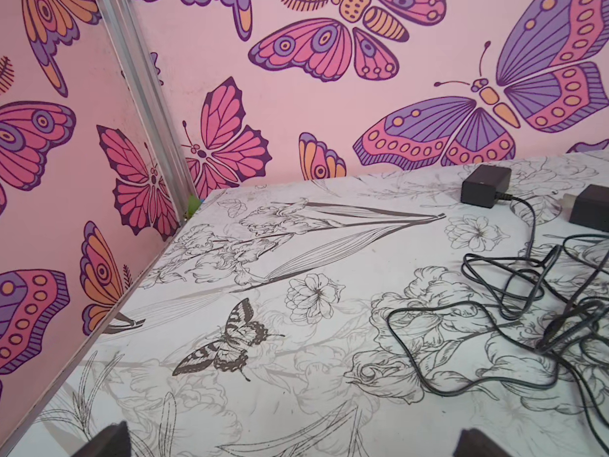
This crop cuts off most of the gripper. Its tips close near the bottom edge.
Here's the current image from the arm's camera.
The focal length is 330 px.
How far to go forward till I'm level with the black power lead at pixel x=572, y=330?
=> 111 millimetres
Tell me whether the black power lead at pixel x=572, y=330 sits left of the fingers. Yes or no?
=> No
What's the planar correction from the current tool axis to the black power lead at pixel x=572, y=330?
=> Right 186 millimetres, down 50 millimetres
